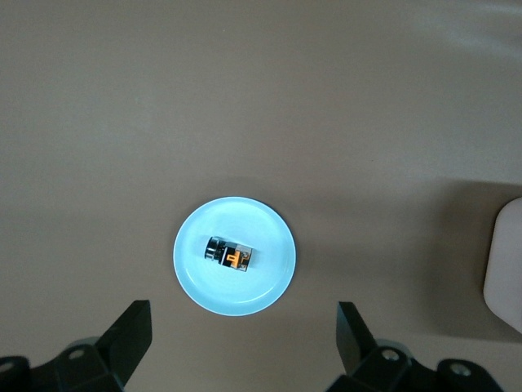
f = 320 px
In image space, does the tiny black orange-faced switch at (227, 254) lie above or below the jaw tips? above
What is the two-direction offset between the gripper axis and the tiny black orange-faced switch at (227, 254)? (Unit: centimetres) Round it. left 4, then down 4
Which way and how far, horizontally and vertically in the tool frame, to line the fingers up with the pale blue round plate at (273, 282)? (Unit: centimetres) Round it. right 3, then down 10
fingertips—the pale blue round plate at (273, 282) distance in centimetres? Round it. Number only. 34
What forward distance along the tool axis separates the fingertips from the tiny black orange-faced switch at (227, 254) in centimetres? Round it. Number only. 29
